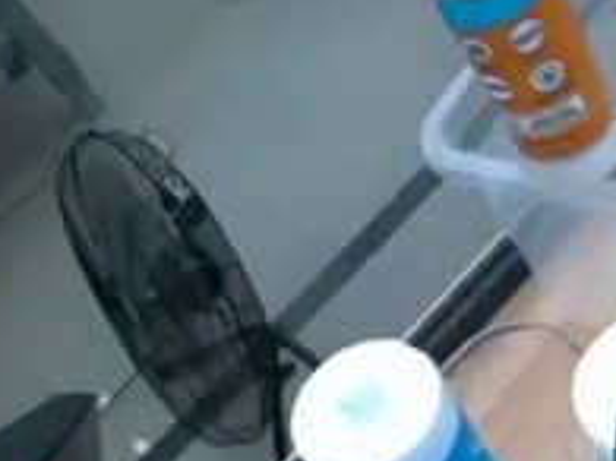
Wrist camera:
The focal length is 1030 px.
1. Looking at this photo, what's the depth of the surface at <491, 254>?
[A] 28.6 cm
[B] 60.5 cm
[B] 60.5 cm
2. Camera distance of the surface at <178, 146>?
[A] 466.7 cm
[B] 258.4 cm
[B] 258.4 cm
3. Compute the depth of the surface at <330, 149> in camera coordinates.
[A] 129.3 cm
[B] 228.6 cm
[B] 228.6 cm
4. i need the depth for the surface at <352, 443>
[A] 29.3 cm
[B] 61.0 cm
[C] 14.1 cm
[A] 29.3 cm
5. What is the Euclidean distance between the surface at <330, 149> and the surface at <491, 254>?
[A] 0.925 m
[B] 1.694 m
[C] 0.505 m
[B] 1.694 m
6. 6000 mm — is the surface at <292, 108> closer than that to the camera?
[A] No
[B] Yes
[B] Yes
